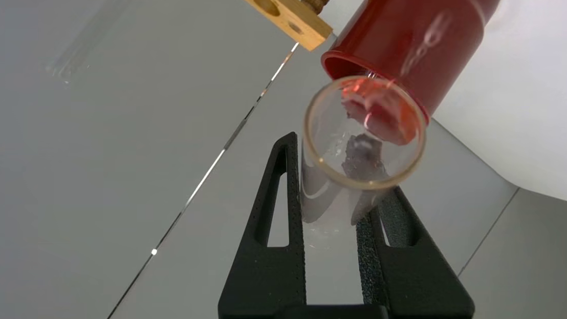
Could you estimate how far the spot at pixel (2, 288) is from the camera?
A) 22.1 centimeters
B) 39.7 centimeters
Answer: B
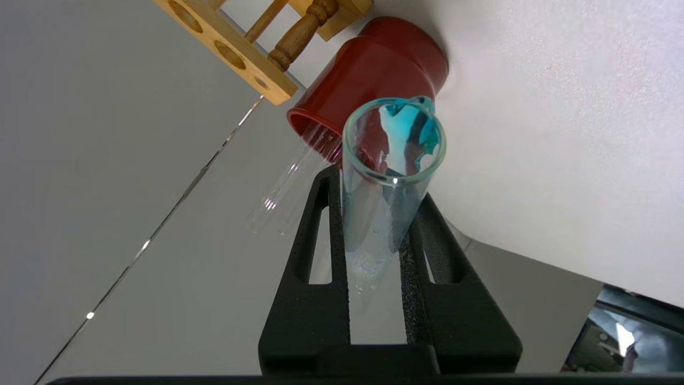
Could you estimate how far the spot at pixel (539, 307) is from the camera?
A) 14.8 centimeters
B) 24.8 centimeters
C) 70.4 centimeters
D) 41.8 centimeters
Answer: C
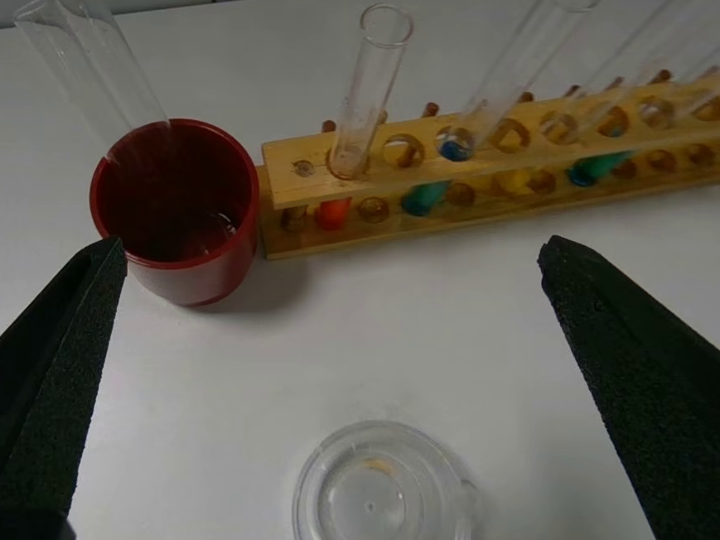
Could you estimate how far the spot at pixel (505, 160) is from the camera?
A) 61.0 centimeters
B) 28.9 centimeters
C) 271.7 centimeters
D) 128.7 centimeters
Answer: B
